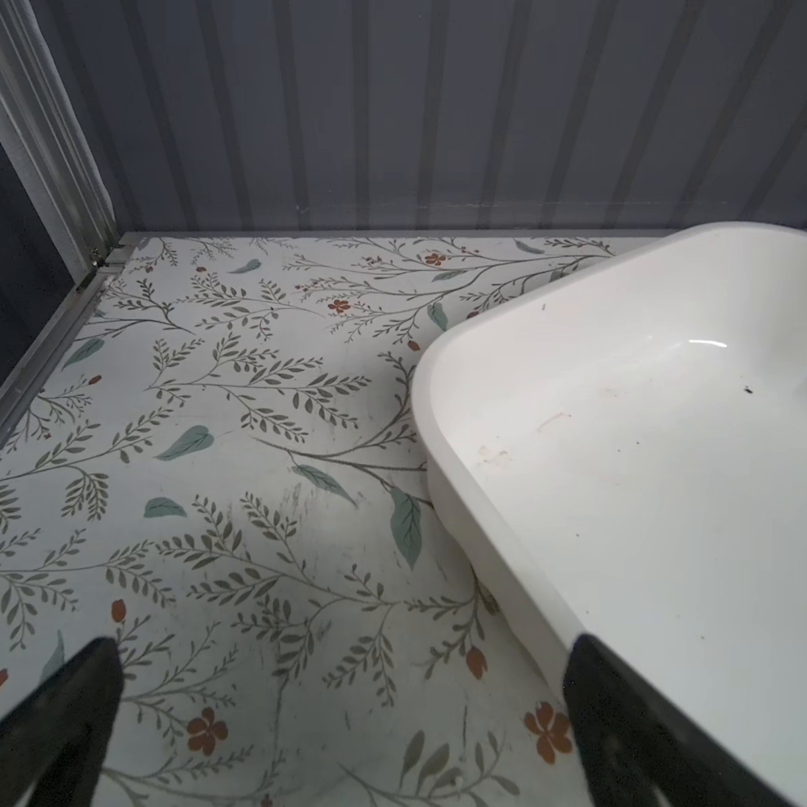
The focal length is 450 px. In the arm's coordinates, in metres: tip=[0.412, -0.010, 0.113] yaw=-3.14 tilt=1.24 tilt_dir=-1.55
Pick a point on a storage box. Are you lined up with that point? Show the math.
Storage box: pixel (428, 391)
Going straight down, the gripper lands at: (355, 751)
Error right in the picture ≈ 0.033 m
Error up in the picture ≈ 0.095 m
Picture right, in the arm's axes = (cos(yaw), sin(yaw)) = (cos(-3.14), sin(-3.14)) = (-1.000, -0.002)
Picture up, in the arm's axes = (-sin(yaw), cos(yaw)) = (0.002, -1.000)
Move = error right · picture right + error up · picture up = 0.033 · (-1.000, -0.002) + 0.095 · (0.002, -1.000) = (-0.033, -0.095) m
Target = tip + move = (0.412, -0.010) + (-0.033, -0.095) = (0.379, -0.105) m
Distance to move = √((-0.033)² + (-0.095)²) = 0.101 m
Lined up (within 0.02 m)? 0.101 ≥ 0.02, so no
